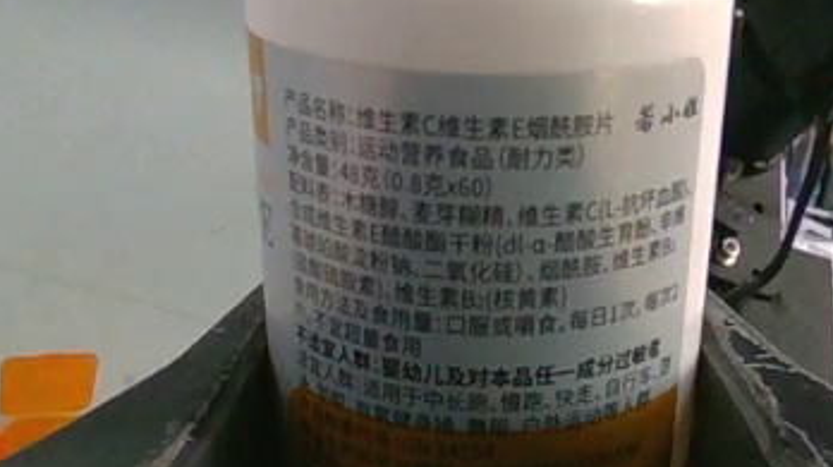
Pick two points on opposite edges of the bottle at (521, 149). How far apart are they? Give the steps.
Real span: about 4.5 cm
Edges: (256, 168), (720, 136)
Span in pixels = sqrt((720 - 256)^2 + (168 - 136)^2) = 465 px
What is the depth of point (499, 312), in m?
0.093
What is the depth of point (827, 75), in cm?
46.0
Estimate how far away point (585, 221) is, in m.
0.092
